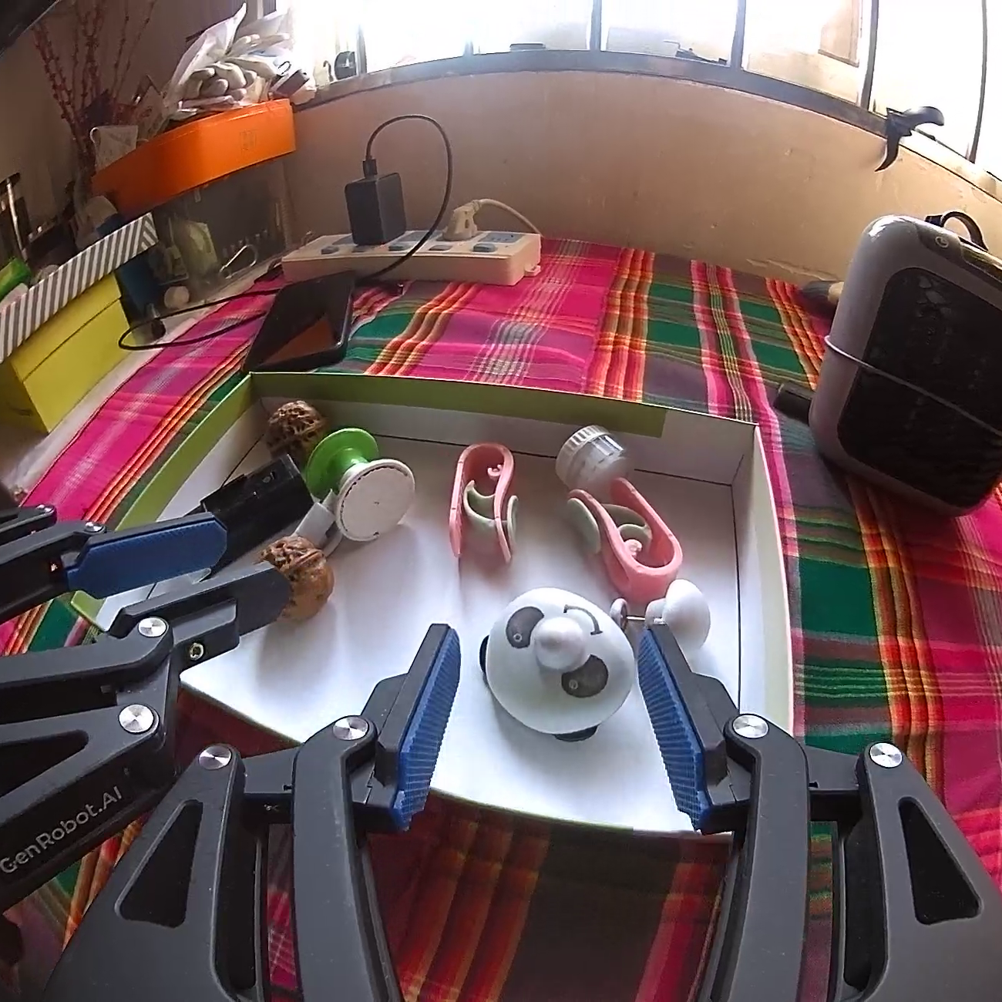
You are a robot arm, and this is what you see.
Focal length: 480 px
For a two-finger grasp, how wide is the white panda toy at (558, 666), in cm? about 4.2cm
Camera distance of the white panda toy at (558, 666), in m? about 0.120m
